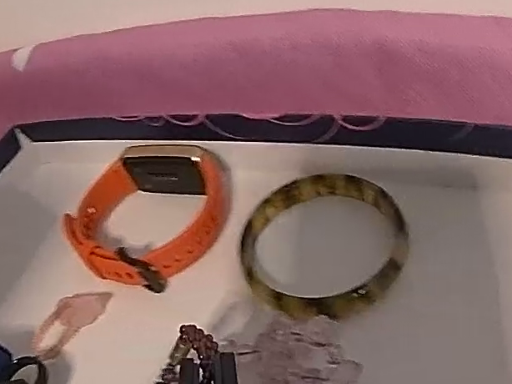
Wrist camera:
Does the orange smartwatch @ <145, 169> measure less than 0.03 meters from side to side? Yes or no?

No.

